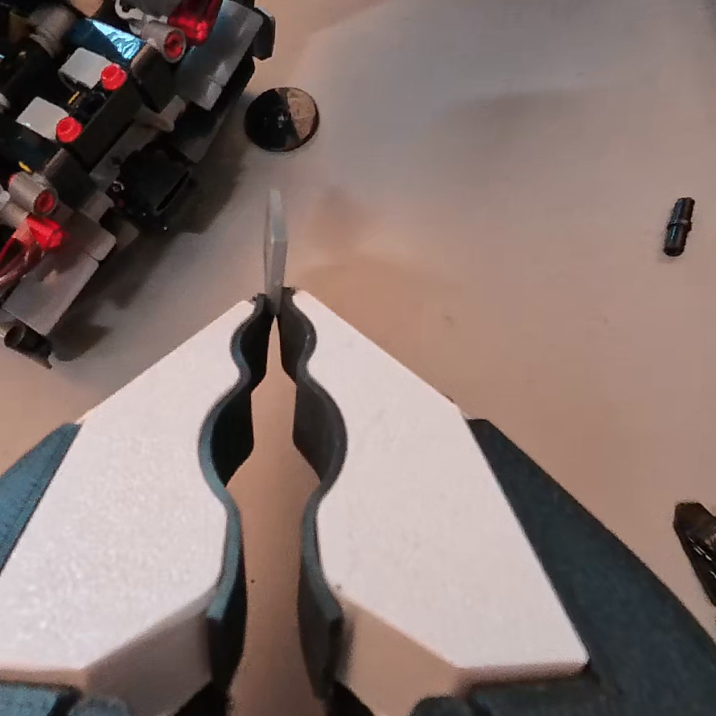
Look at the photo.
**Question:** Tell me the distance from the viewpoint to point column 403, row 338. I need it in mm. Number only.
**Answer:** 189

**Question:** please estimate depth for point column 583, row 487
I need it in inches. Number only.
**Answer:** 6.9

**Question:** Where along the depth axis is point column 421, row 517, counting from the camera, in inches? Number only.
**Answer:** 3.2

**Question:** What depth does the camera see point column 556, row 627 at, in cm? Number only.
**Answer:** 7.0

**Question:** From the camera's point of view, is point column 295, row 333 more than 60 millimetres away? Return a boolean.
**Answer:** True

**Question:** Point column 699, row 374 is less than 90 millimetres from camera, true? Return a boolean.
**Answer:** False

